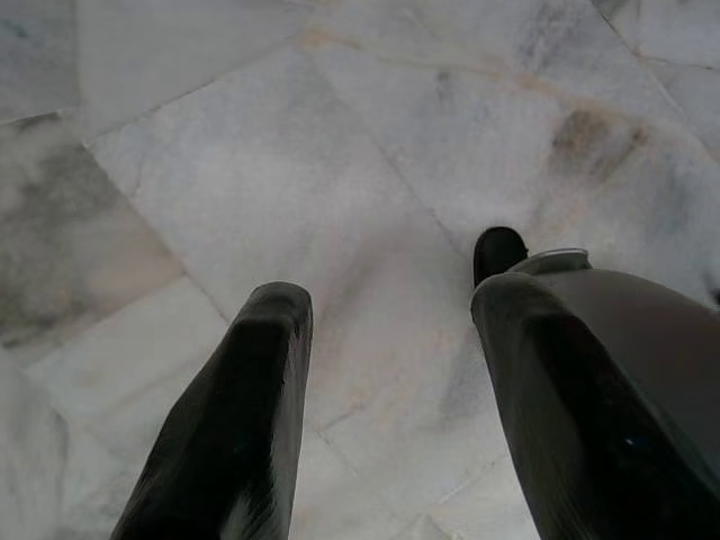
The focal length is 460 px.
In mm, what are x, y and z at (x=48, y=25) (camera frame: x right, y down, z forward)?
(-439, -340, 631)

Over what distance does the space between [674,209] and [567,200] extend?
138mm

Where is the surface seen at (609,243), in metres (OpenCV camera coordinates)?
(0.327, -0.035, 0.608)

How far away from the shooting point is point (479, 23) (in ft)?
1.940

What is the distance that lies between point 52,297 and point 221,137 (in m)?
0.350

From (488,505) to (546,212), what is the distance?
42.6cm

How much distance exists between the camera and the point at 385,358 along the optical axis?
63.3cm

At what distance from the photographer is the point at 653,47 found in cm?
58.0

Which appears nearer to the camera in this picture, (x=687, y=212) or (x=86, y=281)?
(x=687, y=212)

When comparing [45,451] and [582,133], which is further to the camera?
[45,451]

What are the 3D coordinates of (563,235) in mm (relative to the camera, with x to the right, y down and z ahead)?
(267, -46, 611)

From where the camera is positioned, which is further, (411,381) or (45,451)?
(45,451)

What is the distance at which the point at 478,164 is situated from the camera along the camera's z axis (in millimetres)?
610

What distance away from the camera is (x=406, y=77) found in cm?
60.4

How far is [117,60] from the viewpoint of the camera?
0.628m

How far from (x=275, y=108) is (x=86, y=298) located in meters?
0.392

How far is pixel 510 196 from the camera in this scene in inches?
24.05

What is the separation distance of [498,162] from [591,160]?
12.0cm

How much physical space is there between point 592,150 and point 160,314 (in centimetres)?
63.8

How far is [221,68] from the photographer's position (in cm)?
61.9

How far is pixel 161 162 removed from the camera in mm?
636
